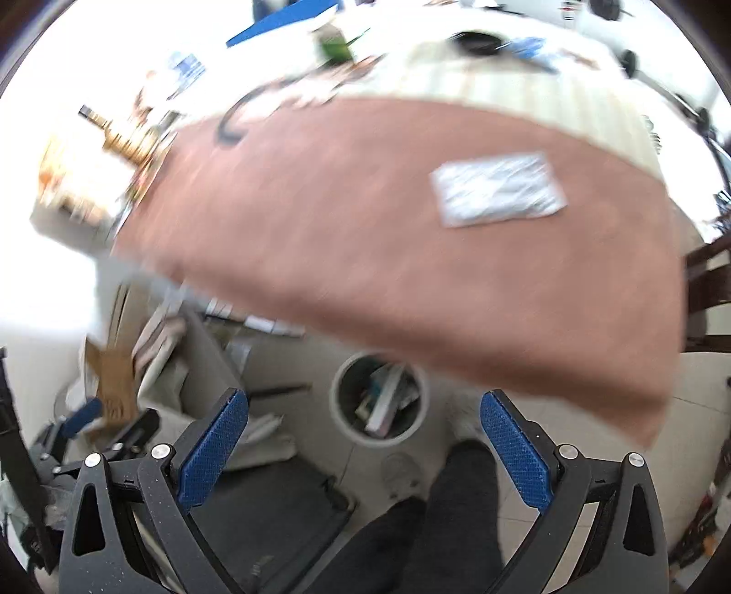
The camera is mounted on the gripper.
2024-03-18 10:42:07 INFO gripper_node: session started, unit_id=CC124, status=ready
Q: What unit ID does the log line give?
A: CC124
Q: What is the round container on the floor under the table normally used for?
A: Holding rubbish
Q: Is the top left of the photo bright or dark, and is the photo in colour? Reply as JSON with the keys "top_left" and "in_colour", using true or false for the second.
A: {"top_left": "bright", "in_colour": true}
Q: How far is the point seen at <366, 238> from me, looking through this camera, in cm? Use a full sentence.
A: From the lens, the point seen at <366, 238> is about 27.0 centimetres away.
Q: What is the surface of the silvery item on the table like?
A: It is shiny and crinkled.
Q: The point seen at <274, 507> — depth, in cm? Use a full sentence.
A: The z-distance from the camera to the point seen at <274, 507> is 64.9 centimetres.
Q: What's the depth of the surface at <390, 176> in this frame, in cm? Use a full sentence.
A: The scene depth at the surface at <390, 176> is 27.6 centimetres.
